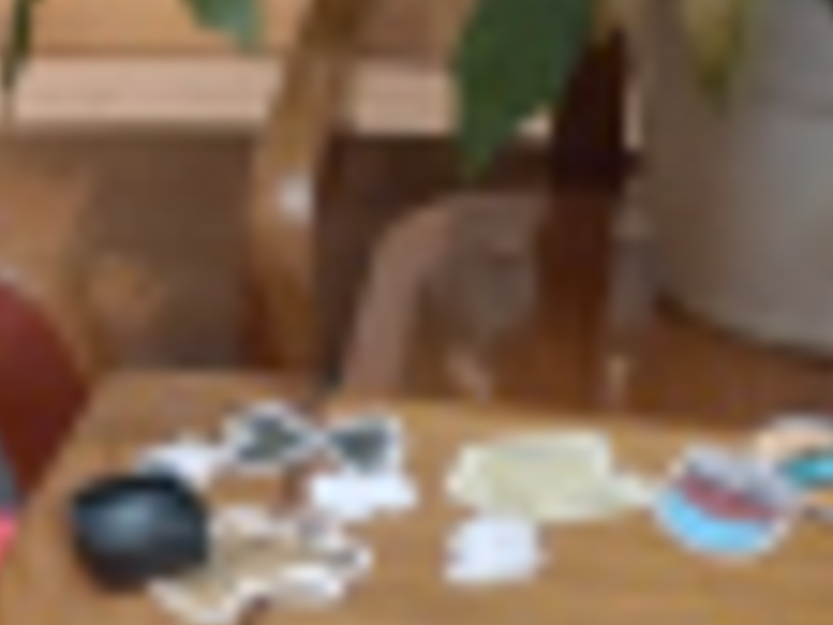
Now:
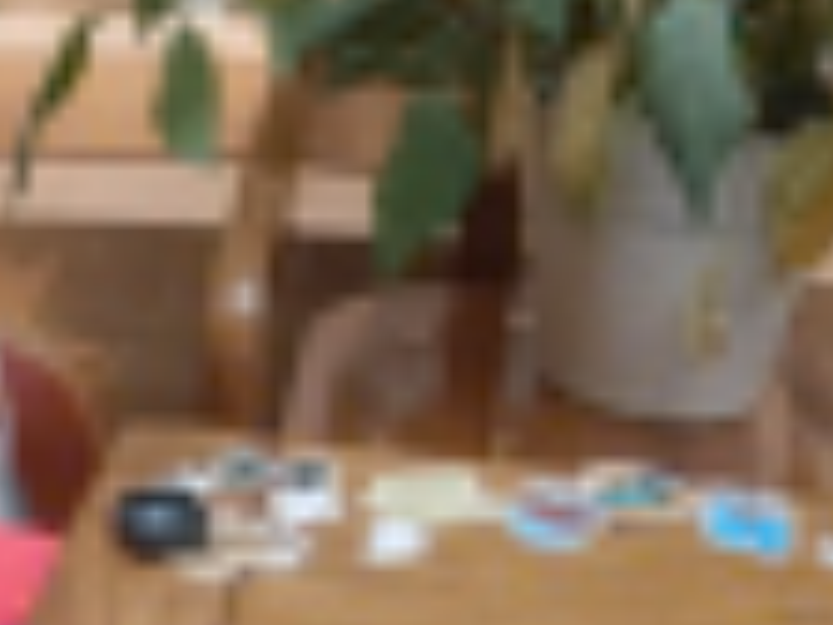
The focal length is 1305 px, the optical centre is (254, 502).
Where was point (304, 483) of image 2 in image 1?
[360, 458]
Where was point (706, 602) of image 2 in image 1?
out of view
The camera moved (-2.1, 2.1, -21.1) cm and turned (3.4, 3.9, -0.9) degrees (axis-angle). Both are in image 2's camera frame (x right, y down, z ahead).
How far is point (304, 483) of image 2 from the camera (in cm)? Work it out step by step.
Match in image 1: (360, 458)
Lens distortion: small
Without the rotation = (360, 458) rotated by (-3.4, -3.9, 0.9) degrees = (271, 536)
Shift in y = 536 - 483 = 53 px
Pixels from centre = 536 - 502 = 34 px
Depth = (focal length × move down - pixels from centre × move ahead) / shift = (1305 × 2.1 - 34 × (-21.1)) / 53 = (2740.5 - (-717.4)) / 53 = 3457.9 / 53 = 65.2 cm
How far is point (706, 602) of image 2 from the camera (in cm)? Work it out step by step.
Match in image 1: out of view, so can't triangulate
Estimated depth ≈ 58.4 cm
